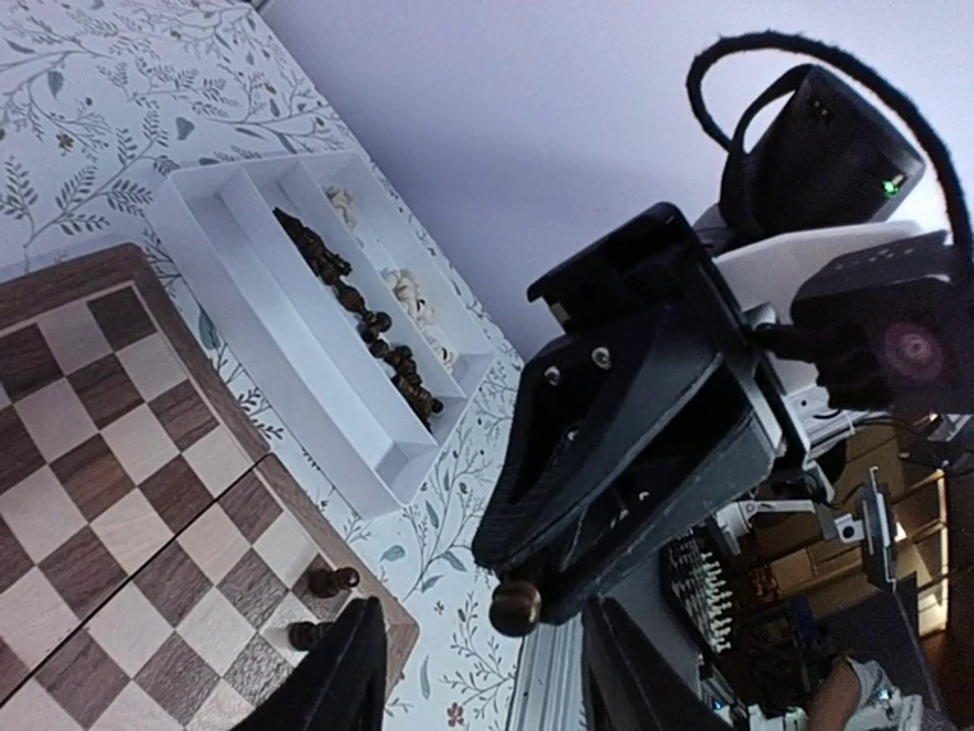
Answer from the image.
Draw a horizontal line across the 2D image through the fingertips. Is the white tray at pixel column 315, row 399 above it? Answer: yes
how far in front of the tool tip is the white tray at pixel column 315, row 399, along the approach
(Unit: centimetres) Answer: 19.8
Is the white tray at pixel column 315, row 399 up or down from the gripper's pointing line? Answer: down
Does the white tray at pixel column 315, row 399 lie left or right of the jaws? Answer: left
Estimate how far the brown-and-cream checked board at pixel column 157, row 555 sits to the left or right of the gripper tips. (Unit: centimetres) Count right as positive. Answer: -14.1
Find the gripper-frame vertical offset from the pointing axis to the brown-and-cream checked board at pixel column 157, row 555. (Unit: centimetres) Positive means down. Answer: 6.8
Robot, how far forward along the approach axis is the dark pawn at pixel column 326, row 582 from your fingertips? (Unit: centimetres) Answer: 10.5
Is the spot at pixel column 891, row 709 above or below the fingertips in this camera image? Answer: below
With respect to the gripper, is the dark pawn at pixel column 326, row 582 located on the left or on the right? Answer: left
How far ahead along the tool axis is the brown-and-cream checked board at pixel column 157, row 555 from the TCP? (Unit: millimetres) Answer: 66
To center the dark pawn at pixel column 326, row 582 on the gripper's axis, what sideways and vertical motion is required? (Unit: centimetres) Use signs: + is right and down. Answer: (-8.0, 11.9)
